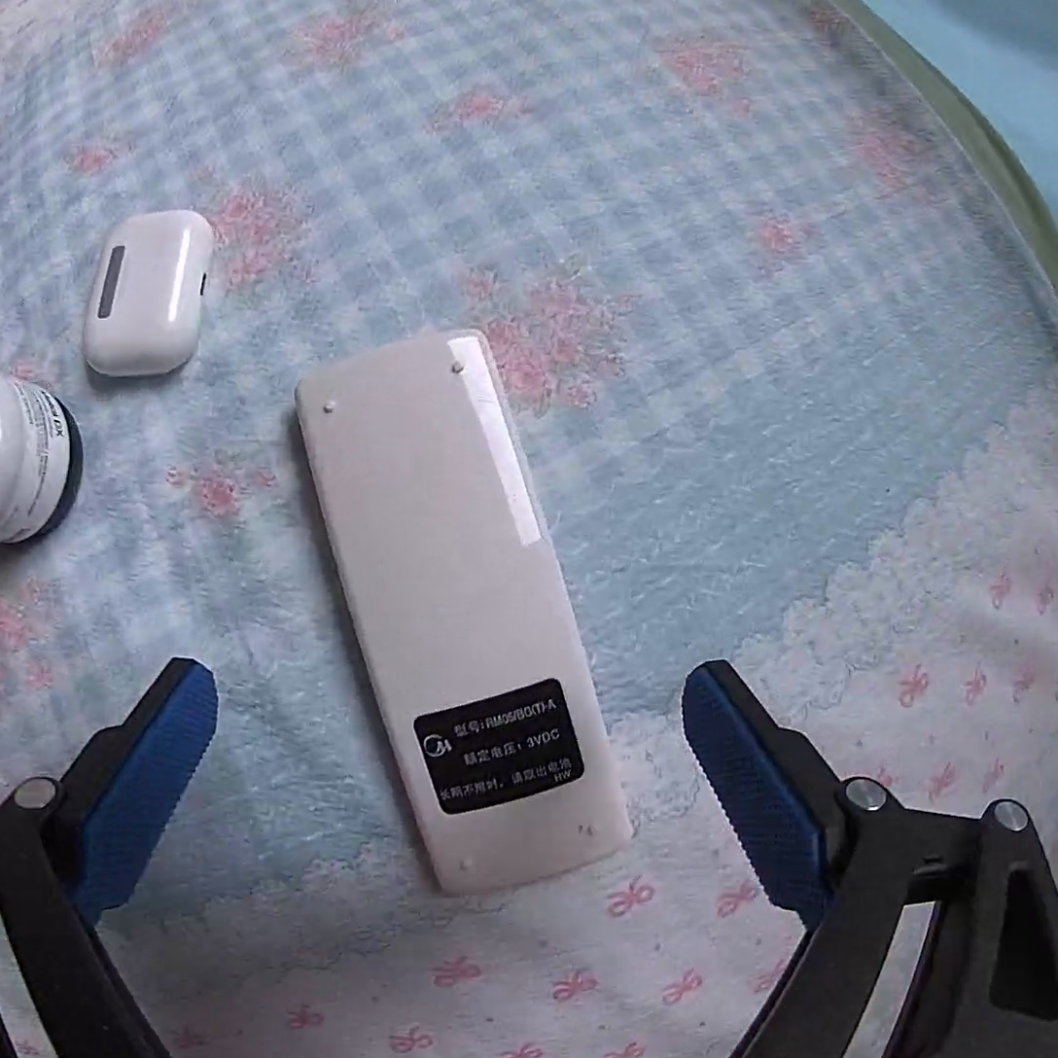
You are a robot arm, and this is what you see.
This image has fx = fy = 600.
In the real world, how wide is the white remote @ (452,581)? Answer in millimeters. I'd put it at 54 millimeters.
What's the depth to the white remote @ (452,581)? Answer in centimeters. The depth is 14.9 centimeters.
